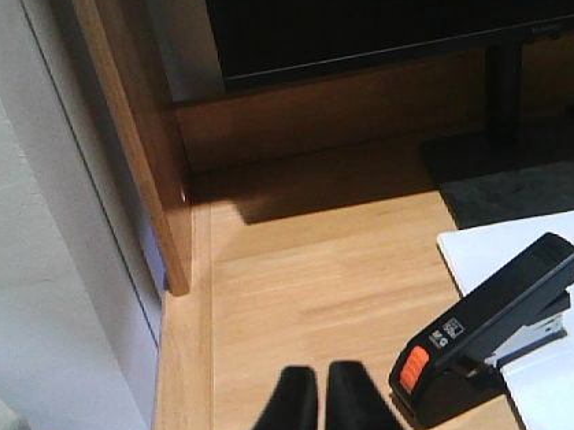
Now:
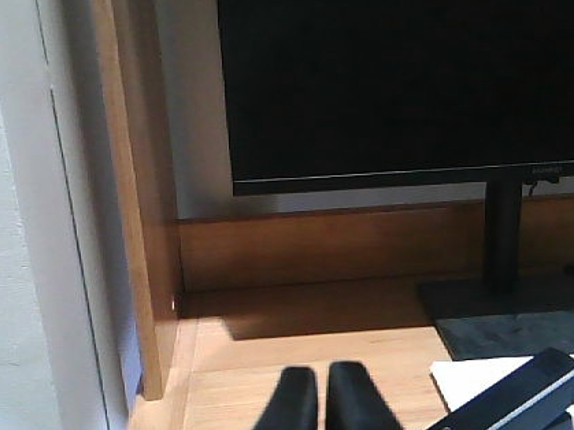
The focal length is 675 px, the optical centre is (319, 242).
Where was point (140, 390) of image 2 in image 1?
[167, 287]
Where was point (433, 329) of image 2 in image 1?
[438, 194]
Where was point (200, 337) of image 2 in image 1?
[215, 224]
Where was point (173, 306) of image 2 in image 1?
[183, 197]
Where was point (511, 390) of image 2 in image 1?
[511, 280]
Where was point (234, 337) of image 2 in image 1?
[247, 221]
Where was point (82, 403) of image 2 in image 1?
[115, 298]
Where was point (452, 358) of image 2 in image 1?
[457, 225]
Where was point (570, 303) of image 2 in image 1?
[572, 151]
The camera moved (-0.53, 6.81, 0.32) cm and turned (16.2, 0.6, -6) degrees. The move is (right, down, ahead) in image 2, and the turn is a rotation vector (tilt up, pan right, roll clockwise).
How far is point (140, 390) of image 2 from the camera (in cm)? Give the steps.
Match in image 1: (167, 287)
Lens distortion: small
With the camera's turn undone = (167, 287) rotated by (-16.2, -0.6, 6) degrees = (136, 470)
Disparity in y = 470 − 390 = 80 px
Pixels from centre = 470 − 242 = 228 px
Depth = (focal length × move down − pixels from centre × move ahead) / disparity = (675 × 6.81 − 228 × 0.32) / 80 = (4596.75 − 72.96) / 80 = 4523.79 / 80 = 56.5 cm
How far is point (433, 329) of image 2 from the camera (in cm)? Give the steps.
Match in image 1: (438, 194)
Lens distortion: small
With the camera's turn undone = (438, 194) rotated by (-16.2, -0.6, 6) degrees = (428, 399)
Disparity in y = 399 − 329 = 70 px
Pixels from centre = 399 − 242 = 157 px
Depth = (focal length × move down − pixels from centre × move ahead) / disparity = (675 × 6.81 − 157 × 0.32) / 70 = (4596.75 − 50.24) / 70 = 4546.51 / 70 = 65.0 cm
